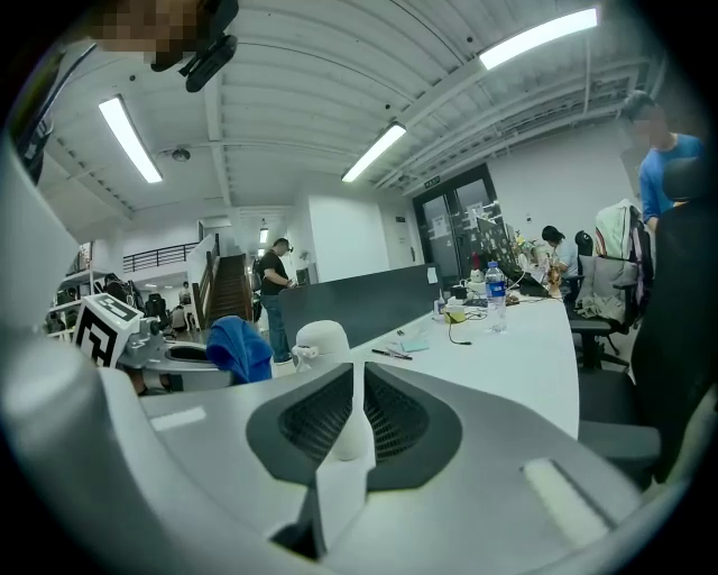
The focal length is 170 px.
Which is closer to the camera if you compare point (294, 217) and point (481, 285)? -> point (481, 285)
Along the viewing direction, how far away is point (401, 337)? Say it as you would aloud. -> sixty-one centimetres
Less than 520 centimetres from the camera: is that where point (469, 167) is? (Y/N) -> Y
Which is further off, point (462, 176) or point (373, 311)? -> point (462, 176)
Looking at this photo, what's the depth of point (479, 174)? Say it as you would aloud. -> two hundred fifty-two centimetres
How far is it from point (401, 337) over to point (479, 174)? Say it as you would aloud. -> three hundred sixty-three centimetres
